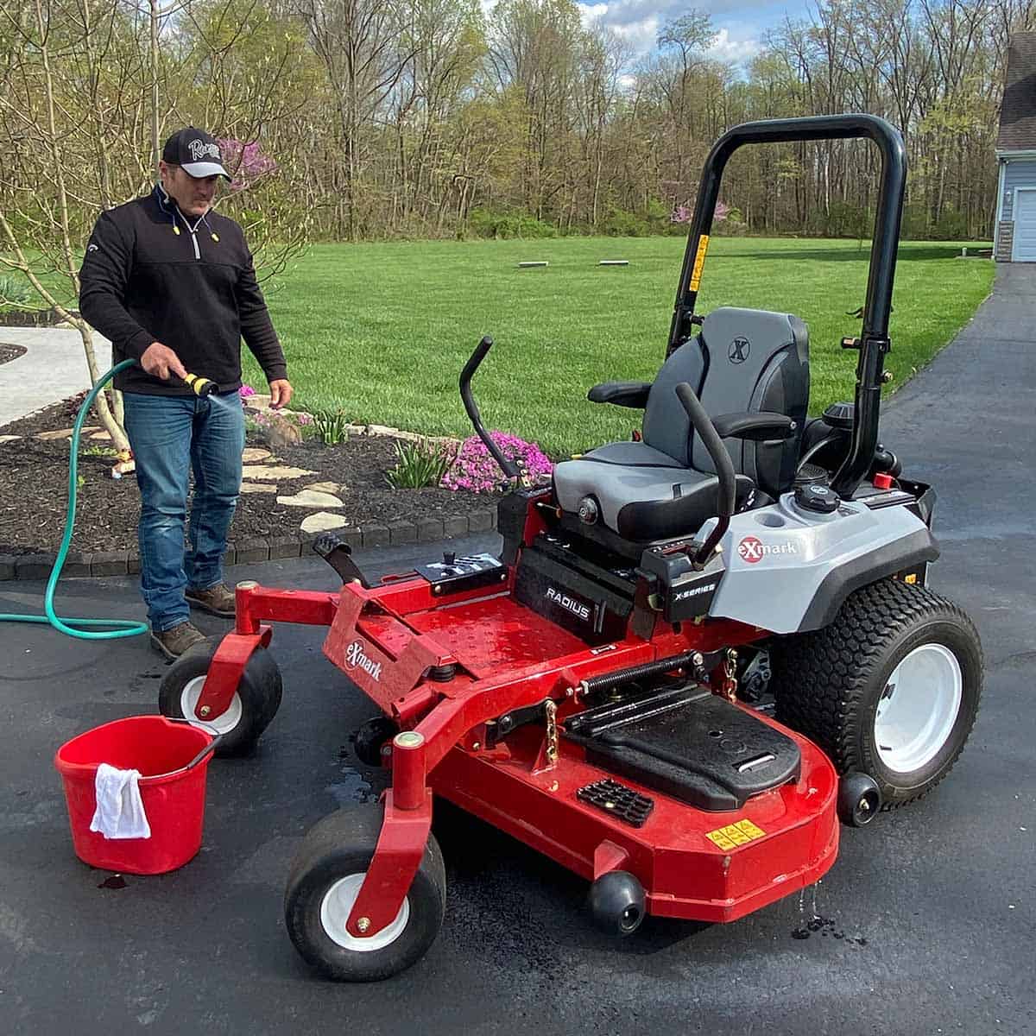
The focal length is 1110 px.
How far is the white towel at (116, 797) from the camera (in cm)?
276.2
